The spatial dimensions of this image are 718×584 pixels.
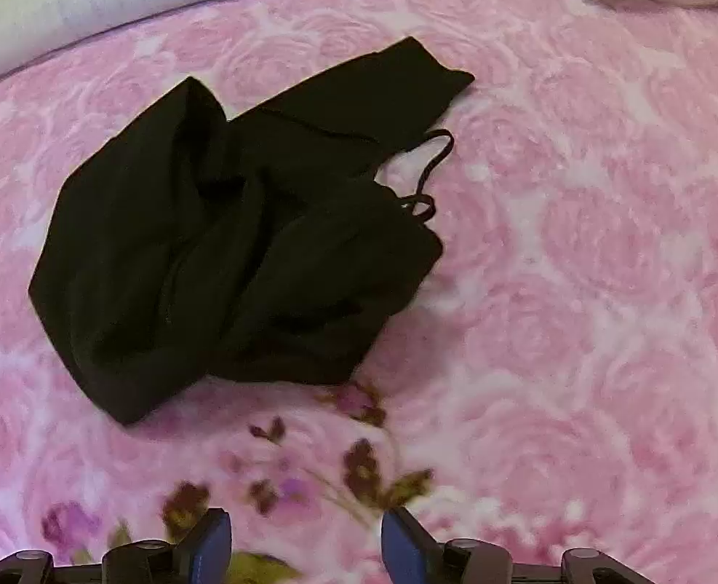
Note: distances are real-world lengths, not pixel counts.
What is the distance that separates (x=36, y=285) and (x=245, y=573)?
37.1 centimetres

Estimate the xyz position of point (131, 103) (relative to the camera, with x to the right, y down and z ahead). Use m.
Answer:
(-0.289, -0.261, 0.654)

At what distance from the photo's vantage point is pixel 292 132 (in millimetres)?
572

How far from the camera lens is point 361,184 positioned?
401 mm

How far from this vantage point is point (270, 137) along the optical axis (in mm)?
571

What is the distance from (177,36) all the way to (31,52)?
10.76 inches

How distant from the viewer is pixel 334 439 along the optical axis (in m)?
0.41

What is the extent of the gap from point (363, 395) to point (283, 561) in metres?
0.14

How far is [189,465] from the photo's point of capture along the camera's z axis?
16.09 inches

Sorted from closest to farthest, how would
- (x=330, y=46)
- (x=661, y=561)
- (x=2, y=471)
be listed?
(x=661, y=561) → (x=2, y=471) → (x=330, y=46)

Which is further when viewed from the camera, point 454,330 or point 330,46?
point 330,46

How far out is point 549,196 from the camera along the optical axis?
50.5cm

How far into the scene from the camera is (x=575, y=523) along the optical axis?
1.173ft

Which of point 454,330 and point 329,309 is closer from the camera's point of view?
point 329,309

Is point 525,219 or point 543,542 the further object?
point 525,219

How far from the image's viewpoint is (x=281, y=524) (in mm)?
379

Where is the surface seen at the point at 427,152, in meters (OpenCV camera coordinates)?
(0.071, -0.143, 0.546)

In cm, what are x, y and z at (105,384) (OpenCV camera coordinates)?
(-20.0, 6.8, 39.9)

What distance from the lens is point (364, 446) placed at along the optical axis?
403 mm

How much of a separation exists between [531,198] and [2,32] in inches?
32.81

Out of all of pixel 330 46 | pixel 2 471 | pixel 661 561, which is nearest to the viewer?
pixel 661 561

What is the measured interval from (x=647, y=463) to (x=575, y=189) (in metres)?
0.27
